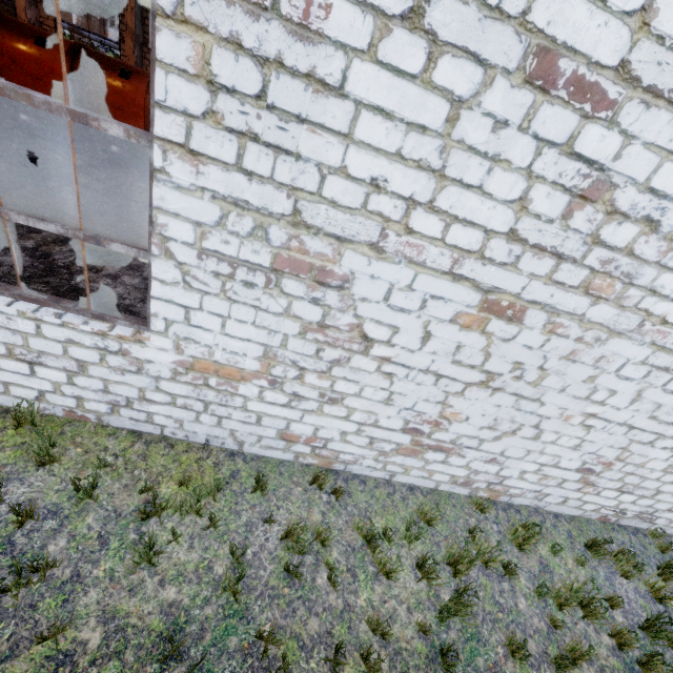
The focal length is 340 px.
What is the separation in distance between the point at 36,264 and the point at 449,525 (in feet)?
28.3

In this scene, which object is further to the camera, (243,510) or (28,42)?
(28,42)

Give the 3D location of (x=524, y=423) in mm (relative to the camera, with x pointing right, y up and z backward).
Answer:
(2674, -1236, -4793)

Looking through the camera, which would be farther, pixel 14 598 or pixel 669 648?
pixel 669 648

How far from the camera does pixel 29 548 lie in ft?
11.6

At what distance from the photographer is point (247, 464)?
199 inches

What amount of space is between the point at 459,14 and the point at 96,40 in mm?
41759

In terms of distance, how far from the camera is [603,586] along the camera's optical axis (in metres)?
5.47

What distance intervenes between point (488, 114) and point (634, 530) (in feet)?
27.4

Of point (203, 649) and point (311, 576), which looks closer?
point (203, 649)

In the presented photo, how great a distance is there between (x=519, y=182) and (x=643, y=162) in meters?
0.98

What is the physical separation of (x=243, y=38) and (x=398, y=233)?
1837mm

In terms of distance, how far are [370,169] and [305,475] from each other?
436cm

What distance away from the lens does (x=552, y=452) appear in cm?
522

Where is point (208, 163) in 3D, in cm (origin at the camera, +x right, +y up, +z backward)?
(-106, 143, -279)

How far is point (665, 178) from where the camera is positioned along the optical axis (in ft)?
9.40

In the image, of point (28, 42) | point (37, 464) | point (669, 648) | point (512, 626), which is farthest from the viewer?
point (28, 42)

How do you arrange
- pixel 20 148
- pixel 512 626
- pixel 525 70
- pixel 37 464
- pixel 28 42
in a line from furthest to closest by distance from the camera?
pixel 28 42
pixel 20 148
pixel 512 626
pixel 37 464
pixel 525 70

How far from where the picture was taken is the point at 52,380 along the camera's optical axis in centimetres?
427

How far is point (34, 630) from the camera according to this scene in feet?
10.2

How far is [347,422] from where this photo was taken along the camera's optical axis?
4.77m

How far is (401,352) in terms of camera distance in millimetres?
4012

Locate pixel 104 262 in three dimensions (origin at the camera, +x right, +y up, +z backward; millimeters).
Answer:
(-4799, 1534, -6965)
